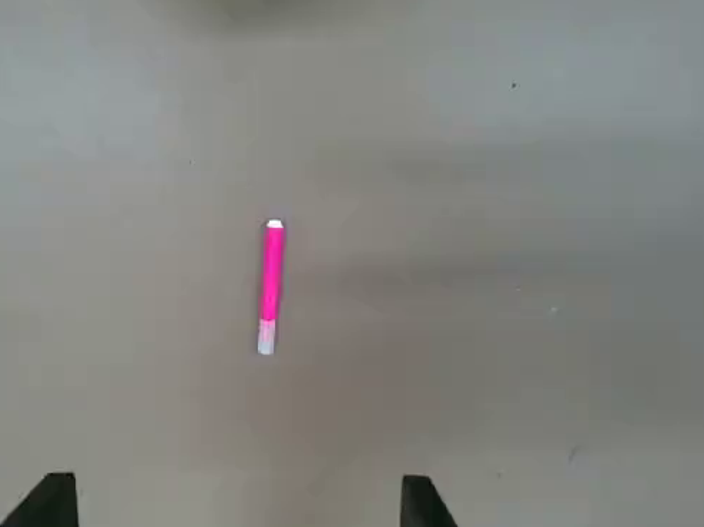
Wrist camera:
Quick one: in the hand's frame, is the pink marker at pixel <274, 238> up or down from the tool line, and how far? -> 0.065 m up
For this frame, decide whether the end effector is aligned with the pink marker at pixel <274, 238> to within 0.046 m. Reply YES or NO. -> NO
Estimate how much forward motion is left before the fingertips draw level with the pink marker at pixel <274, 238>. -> 0.376 m
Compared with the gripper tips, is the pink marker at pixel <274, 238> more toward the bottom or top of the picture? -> top
